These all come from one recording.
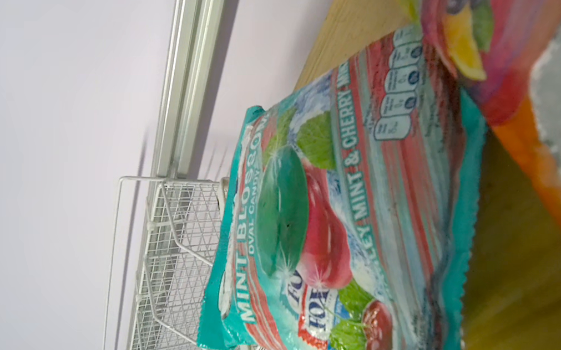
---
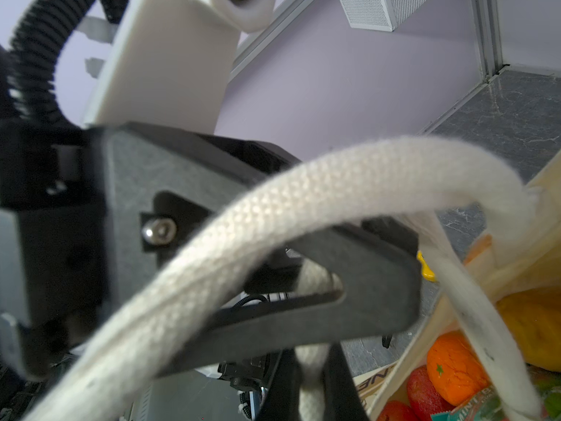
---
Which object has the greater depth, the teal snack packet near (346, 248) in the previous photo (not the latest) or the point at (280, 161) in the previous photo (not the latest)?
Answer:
the point at (280, 161) in the previous photo (not the latest)
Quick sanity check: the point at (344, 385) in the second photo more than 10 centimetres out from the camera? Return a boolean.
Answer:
false
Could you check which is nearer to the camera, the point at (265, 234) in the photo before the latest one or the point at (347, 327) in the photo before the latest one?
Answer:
the point at (347, 327) in the photo before the latest one
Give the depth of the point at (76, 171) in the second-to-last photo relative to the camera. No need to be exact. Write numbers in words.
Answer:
thirty-six centimetres
